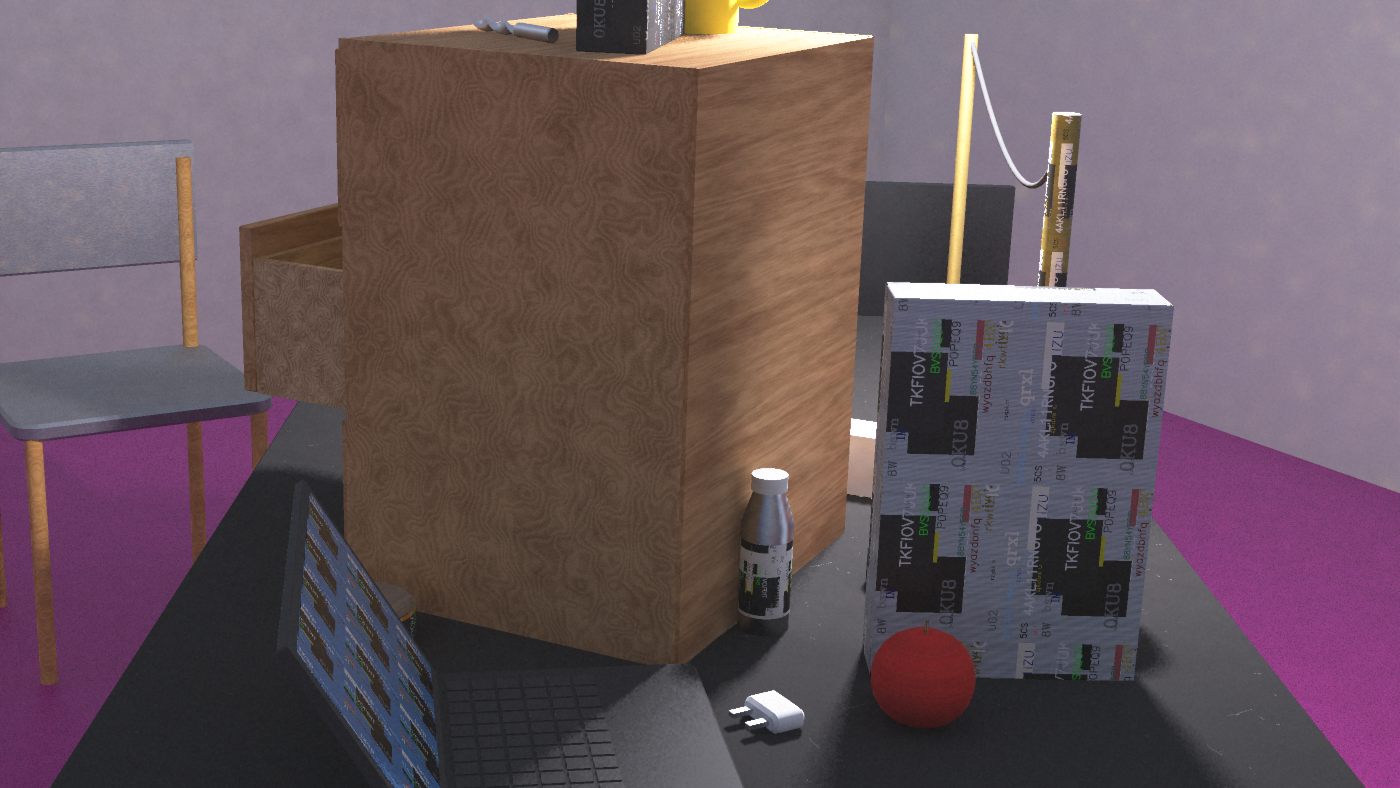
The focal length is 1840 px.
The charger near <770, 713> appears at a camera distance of 1.3 m.
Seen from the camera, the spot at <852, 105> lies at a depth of 1.6 m.
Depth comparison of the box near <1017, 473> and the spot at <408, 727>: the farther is the box near <1017, 473>.
